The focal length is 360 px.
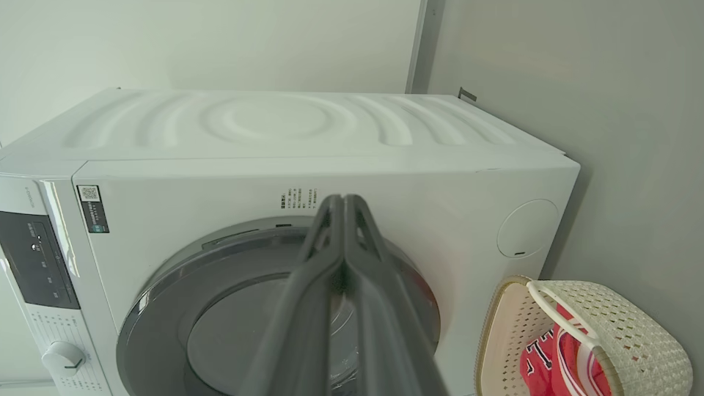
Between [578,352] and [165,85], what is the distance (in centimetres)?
101.8

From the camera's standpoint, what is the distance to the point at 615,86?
0.519 metres

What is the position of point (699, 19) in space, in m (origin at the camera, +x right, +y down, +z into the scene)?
(0.403, -0.207, 0.416)

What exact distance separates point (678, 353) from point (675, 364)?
0.018m

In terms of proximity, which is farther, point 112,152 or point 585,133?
point 585,133

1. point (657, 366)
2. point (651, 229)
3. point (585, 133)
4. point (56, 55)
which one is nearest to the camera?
point (657, 366)

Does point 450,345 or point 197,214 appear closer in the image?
point 197,214

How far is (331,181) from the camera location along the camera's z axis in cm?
45.5

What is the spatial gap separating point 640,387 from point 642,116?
0.339 m

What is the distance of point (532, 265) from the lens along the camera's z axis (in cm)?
55.8

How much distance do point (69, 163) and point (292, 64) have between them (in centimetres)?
62.3

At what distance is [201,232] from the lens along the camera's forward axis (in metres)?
0.454

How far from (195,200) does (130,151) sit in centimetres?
12.4

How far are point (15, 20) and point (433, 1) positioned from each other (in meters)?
1.008

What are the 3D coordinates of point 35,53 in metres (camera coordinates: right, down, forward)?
(-0.770, -0.352, 0.807)

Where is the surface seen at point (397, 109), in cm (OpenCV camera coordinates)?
(8.6, -17.2, 70.0)

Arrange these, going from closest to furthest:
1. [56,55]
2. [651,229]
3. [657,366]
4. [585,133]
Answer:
[657,366]
[651,229]
[585,133]
[56,55]

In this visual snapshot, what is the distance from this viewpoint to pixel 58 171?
0.394 metres

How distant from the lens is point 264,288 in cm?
49.6

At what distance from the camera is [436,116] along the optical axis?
669 mm

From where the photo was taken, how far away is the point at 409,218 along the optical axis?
49.2 centimetres

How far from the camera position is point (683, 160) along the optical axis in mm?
443

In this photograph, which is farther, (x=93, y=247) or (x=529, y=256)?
(x=529, y=256)
